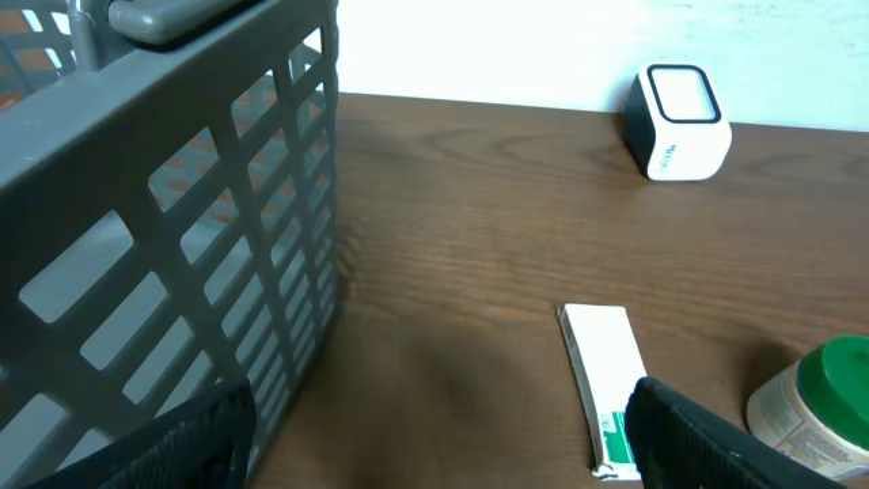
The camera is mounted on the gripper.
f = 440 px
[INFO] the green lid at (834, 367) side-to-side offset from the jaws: 23 cm right.
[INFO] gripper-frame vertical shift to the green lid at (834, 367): 11 cm down.
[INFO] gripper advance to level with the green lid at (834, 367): 13 cm.
